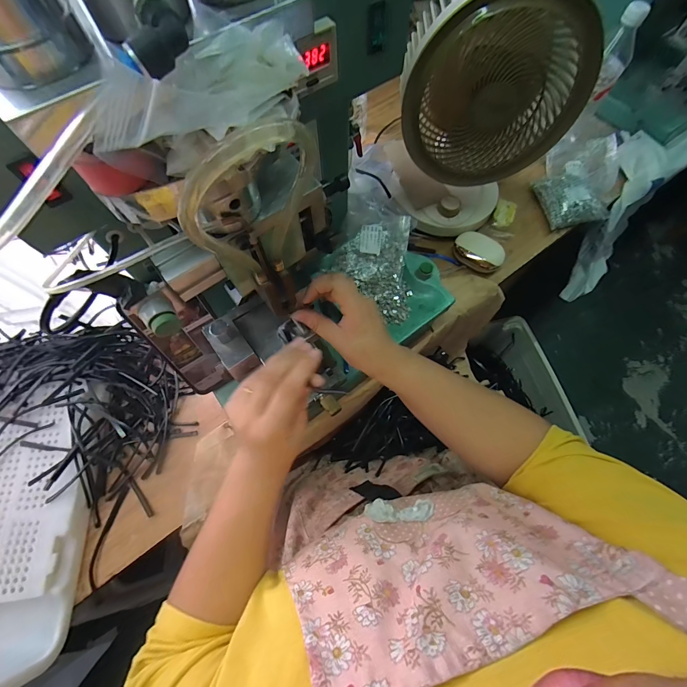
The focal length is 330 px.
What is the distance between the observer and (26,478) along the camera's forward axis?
436mm

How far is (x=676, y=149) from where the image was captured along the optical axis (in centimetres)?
69.1

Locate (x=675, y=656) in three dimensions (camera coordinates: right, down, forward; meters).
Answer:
(0.167, 0.158, 0.167)

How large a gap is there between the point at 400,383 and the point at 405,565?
157mm

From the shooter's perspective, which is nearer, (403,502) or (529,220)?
(403,502)

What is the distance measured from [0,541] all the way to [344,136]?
642mm

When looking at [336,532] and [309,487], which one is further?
[309,487]

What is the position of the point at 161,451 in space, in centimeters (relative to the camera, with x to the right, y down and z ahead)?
(-26.0, 15.4, 47.3)

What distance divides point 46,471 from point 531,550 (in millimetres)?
557

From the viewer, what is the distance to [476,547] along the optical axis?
0.816 ft

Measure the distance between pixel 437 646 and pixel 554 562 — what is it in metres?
0.096

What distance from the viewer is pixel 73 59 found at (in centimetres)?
12.4

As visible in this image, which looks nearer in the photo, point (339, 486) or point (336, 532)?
point (336, 532)

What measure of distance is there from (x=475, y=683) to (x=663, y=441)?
5.138 ft

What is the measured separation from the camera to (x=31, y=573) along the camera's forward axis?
392 mm

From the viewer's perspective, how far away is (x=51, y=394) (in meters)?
0.473

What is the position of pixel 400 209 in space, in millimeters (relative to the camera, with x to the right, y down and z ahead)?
(99, -232, 574)

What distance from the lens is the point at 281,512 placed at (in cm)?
51.3

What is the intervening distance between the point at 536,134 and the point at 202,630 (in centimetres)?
66.3

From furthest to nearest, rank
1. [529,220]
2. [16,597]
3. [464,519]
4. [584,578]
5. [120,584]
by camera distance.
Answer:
1. [120,584]
2. [529,220]
3. [16,597]
4. [464,519]
5. [584,578]

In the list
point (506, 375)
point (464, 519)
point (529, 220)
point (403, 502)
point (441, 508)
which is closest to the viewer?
point (464, 519)

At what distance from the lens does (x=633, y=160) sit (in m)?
0.673

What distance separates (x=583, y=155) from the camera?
0.654 meters
